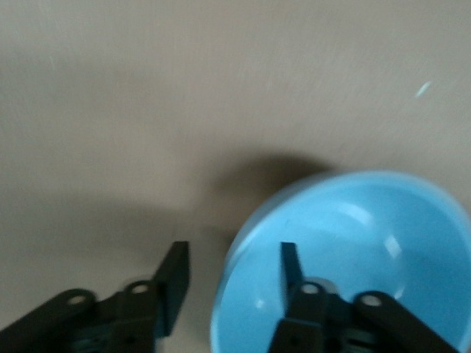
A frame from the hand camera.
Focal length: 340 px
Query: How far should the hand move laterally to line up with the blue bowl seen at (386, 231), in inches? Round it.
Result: 3 to the right
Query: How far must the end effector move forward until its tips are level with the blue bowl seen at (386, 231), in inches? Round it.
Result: 1
